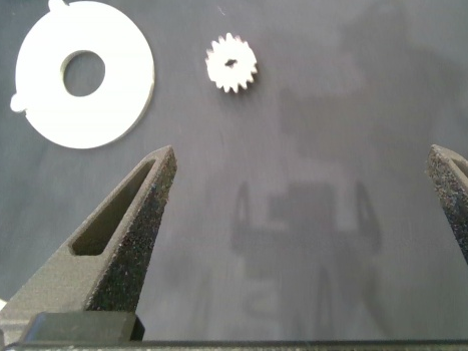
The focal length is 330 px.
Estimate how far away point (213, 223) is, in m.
0.304
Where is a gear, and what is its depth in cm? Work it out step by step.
Position in the image: (231, 63)
Opposite edges: (218, 39), (242, 87)
Size in pixels = √((242 − 218)² + (87 − 39)²) = 54 px
Physical size ≈ 4.8 cm
Distance = focal length × physical size / size in pixels = 330 × 4.8 / 54 = 29.3 cm
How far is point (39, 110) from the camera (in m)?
0.312
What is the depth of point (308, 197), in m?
0.296
